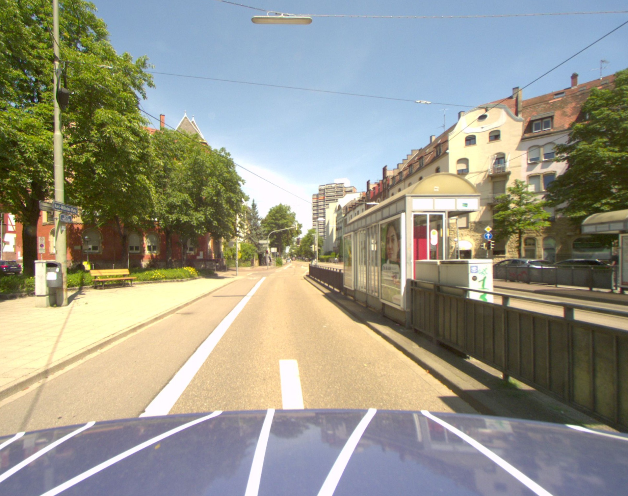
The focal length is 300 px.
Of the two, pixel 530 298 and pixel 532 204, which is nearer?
pixel 530 298

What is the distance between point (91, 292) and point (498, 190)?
4336cm

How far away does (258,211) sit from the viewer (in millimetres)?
57034

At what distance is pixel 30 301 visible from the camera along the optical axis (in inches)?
348

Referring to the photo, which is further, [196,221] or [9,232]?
[9,232]

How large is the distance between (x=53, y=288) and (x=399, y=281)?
8799 millimetres

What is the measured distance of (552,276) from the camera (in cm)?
1495

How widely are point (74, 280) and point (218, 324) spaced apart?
347 inches

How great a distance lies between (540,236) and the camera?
3786cm

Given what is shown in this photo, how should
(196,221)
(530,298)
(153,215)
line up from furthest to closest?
(196,221)
(153,215)
(530,298)

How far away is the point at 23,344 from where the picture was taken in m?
4.74

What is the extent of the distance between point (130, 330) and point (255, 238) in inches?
1961

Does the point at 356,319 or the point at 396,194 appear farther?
the point at 396,194

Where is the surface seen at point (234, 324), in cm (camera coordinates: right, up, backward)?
(-203, -193, -730)

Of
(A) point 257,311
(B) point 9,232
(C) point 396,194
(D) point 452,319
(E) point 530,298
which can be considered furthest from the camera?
(C) point 396,194

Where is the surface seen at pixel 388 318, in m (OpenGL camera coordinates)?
(1.58, -1.55, -6.83)

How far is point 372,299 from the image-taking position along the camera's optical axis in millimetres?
7919

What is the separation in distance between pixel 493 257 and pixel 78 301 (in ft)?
140

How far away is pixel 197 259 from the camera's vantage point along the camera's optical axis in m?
37.1

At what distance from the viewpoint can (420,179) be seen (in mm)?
50643

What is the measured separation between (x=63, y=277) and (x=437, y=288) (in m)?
9.49

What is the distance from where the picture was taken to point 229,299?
12.0 m

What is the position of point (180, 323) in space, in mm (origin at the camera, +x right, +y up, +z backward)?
(-3513, -1981, -7375)
